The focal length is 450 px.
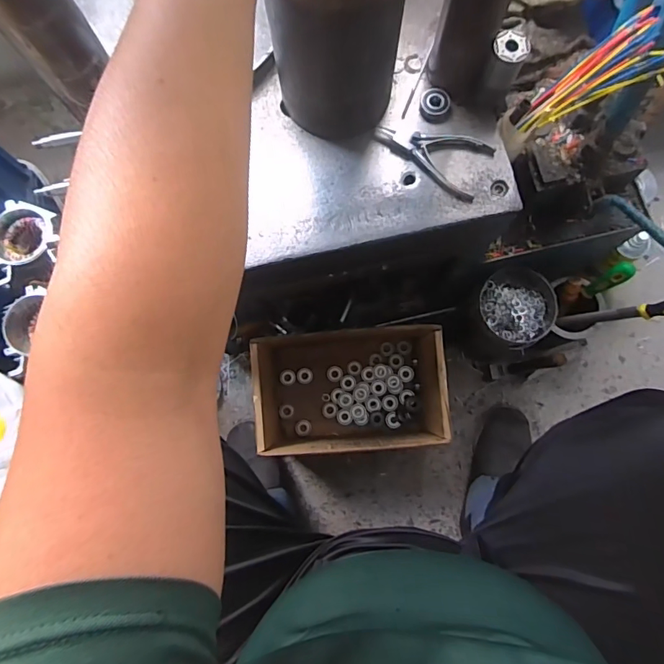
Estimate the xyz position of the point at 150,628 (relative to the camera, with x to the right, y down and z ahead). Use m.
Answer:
(-0.070, 0.115, 0.172)

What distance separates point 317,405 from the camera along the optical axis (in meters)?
0.881

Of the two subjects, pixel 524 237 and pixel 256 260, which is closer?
pixel 256 260

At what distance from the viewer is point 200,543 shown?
0.197 metres

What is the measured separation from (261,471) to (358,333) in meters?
0.315

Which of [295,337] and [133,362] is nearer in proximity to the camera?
[133,362]

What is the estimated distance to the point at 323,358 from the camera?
0.881 metres

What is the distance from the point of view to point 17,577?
6.52 inches

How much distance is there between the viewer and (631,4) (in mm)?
470

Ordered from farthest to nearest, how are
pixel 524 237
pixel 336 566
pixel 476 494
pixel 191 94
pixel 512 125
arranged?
pixel 476 494 > pixel 524 237 > pixel 512 125 > pixel 336 566 > pixel 191 94

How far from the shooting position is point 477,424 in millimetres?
892

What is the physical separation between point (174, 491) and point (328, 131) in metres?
0.450

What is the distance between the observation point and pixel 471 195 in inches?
19.92

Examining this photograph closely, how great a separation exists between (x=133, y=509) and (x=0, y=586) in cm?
5.2

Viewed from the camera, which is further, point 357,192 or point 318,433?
point 318,433

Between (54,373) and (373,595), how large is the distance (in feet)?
1.109

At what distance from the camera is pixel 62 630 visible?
160 millimetres

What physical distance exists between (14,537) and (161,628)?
0.067 m

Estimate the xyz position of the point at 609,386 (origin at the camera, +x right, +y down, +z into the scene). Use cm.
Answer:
(56.4, 11.0, 90.5)

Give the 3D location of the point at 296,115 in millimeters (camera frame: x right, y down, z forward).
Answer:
(-41, -252, 519)

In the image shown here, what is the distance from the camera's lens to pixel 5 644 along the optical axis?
158mm

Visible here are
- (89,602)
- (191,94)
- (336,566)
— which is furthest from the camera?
(336,566)

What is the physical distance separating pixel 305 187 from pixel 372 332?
0.299 meters
